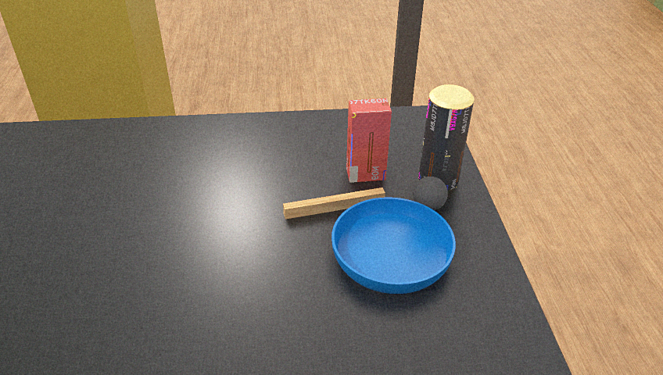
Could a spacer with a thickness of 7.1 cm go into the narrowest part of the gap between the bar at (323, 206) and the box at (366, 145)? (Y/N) N
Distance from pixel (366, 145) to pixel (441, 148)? 9.4 cm
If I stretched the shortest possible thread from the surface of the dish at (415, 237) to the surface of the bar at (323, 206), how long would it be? 1.6 cm
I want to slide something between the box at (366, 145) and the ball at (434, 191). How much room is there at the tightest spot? 5.1 cm
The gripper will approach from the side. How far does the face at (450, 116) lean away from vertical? 0°
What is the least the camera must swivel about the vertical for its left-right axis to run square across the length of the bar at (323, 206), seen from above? 75°
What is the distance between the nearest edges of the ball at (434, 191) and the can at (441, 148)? 0.7 cm
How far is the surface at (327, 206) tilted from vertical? 1°
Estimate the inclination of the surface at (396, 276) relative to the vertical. 90°
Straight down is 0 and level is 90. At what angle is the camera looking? 50°
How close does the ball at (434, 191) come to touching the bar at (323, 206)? 3.4 cm
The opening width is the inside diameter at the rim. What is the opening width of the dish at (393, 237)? 13.5 cm
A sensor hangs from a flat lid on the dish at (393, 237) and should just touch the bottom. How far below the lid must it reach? 2.0 cm
